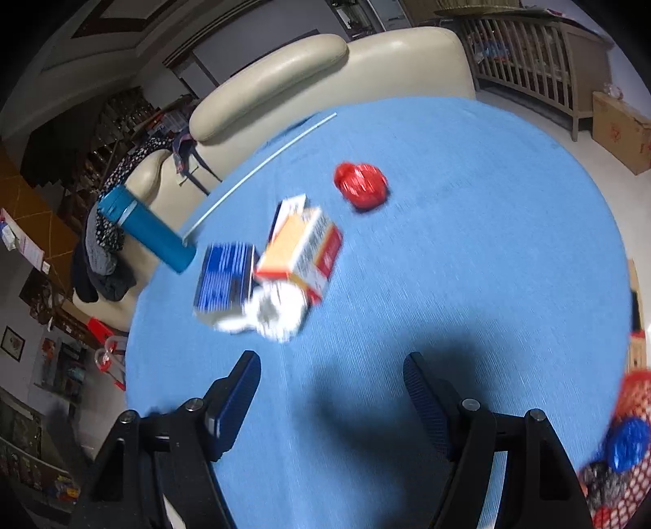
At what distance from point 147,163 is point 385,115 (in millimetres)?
823

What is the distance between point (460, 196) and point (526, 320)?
147 mm

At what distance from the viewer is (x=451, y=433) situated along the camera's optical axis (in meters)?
0.063

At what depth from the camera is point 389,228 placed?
245 millimetres

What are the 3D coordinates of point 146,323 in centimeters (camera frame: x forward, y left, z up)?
(41.4, 38.0, -7.6)

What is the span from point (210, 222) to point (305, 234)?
0.381 m

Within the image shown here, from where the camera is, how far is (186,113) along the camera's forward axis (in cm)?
256.5

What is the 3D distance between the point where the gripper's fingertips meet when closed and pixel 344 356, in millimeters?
68

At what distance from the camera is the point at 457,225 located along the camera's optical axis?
20.9cm

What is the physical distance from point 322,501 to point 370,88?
0.821 metres

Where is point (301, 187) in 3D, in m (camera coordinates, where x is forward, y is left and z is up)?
(0.382, 0.046, 0.160)

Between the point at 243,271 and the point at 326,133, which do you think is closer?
the point at 243,271

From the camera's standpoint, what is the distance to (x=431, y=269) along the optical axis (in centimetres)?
19.8

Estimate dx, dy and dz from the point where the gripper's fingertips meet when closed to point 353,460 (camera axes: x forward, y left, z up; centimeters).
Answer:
(1.5, -1.6, -8.5)

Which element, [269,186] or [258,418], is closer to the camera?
[258,418]

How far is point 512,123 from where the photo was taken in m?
0.247

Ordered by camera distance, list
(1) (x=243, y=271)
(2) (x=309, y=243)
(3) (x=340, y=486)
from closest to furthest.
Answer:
(3) (x=340, y=486) → (2) (x=309, y=243) → (1) (x=243, y=271)

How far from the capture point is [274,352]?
0.228 m

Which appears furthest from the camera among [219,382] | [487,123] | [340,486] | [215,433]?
[487,123]

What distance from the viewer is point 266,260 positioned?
228mm

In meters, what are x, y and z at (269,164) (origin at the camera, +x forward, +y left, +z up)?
(0.532, 0.143, 0.290)

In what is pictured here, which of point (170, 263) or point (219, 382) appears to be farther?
point (170, 263)

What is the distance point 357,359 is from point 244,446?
13.3cm

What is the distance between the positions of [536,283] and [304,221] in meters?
0.214

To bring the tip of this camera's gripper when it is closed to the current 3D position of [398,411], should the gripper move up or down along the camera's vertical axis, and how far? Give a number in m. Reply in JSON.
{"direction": "down", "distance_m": 0.049}

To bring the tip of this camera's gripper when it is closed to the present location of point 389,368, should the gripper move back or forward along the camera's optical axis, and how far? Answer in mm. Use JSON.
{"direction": "forward", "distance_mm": 43}

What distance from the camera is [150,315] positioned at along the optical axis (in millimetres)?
420
